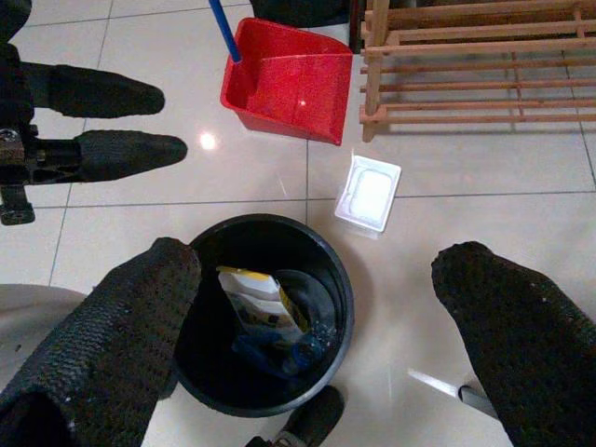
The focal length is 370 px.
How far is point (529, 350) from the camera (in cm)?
7.0
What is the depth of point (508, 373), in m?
0.074
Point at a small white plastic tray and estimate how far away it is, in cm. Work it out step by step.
Location: (369, 193)
Endpoints: (358, 225), (378, 160)
Size in pixels = sqrt((378 - 358)^2 + (225 - 160)^2) = 68 px
Physical size ≈ 14.3 cm
Depth = focal length * physical size / size in pixels = 370 * 14.3 / 68 = 77.8 cm
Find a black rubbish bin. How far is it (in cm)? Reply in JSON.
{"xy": [347, 299], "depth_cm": 46.4}
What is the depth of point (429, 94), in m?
0.764
